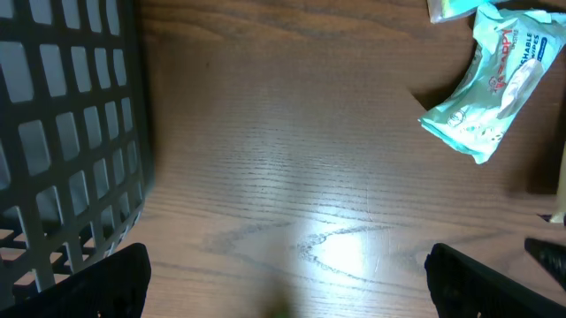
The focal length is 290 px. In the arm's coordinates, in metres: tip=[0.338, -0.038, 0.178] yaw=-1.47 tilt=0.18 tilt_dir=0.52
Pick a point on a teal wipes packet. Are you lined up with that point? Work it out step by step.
Teal wipes packet: pixel (519, 36)
Going straight down, the gripper lands at: (298, 137)
Error right in the picture ~ 0.152 m
Error up in the picture ~ 0.086 m
Picture right, in the arm's axes = (cos(yaw), sin(yaw)) = (cos(-1.47), sin(-1.47)) = (0.101, -0.995)
Picture up, in the arm's axes = (-sin(yaw), cos(yaw)) = (0.995, 0.101)
Move = error right * picture right + error up * picture up = 0.152 * (0.101, -0.995) + 0.086 * (0.995, 0.101) = (0.101, -0.143) m
Target = tip + move = (0.338, -0.038) + (0.101, -0.143) = (0.439, -0.181) m
Length of the move = sqrt(0.101**2 + (-0.143)**2) = 0.175 m
Lined up (within 0.02 m)? 0.175 >= 0.02, so no
